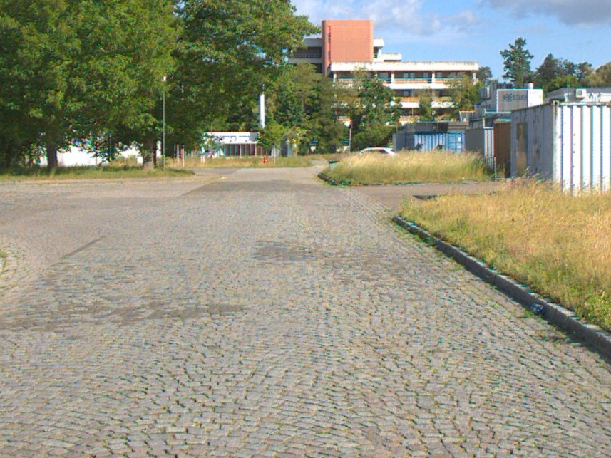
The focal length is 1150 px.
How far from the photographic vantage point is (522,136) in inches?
1337

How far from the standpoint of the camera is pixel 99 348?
9021 millimetres

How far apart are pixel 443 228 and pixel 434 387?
12253 mm

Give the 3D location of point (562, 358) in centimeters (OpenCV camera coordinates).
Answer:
(197, 95, 888)

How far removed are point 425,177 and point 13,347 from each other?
137 feet

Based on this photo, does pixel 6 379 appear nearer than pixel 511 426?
No

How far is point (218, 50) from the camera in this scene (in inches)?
2540

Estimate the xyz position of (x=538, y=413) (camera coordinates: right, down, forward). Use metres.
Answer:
(1.43, 1.08, 7.10)

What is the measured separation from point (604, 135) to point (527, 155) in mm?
3661

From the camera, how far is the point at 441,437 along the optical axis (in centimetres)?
632

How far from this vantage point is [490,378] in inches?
318

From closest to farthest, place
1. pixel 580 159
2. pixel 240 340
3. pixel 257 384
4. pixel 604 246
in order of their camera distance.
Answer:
pixel 257 384 < pixel 240 340 < pixel 604 246 < pixel 580 159

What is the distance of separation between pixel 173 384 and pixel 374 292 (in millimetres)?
5221

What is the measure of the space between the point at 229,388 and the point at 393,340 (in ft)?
7.73

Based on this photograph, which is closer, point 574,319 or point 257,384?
point 257,384

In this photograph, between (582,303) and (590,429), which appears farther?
(582,303)

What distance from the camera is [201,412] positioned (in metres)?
6.79

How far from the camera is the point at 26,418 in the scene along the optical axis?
6.68 m

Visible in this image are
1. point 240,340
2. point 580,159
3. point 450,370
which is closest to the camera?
point 450,370

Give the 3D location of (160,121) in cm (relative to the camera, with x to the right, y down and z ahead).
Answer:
(-837, -594, 6634)

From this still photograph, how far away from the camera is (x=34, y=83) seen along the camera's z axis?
50.8 m

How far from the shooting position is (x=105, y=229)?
22329 millimetres

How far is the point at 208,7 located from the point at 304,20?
7341mm
